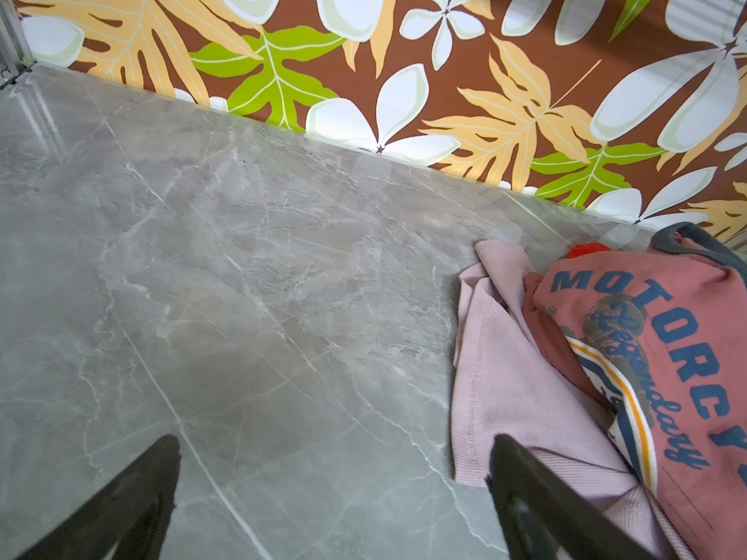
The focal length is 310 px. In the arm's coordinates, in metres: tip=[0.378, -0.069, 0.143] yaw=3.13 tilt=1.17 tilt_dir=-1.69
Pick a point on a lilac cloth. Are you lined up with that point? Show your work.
Lilac cloth: pixel (514, 397)
Going straight down, the gripper lands at: (275, 506)
Error right in the image ≈ 0.182 m
Error up in the image ≈ 0.069 m
Image right, in the arm's axes = (cos(yaw), sin(yaw)) = (cos(3.13), sin(3.13)) = (-1.000, 0.012)
Image up, in the arm's axes = (-sin(yaw), cos(yaw)) = (-0.012, -1.000)
Move = error right × image right + error up × image up = 0.182 × (-1.000, 0.012) + 0.069 × (-0.012, -1.000) = (-0.183, -0.067) m
Goal = tip + move = (0.378, -0.069) + (-0.183, -0.067) = (0.195, -0.136) m
Length of the move = √((-0.183)² + (-0.067)²) = 0.195 m
Lined up (within 0.02 m)? 0.195 ≥ 0.02, so no
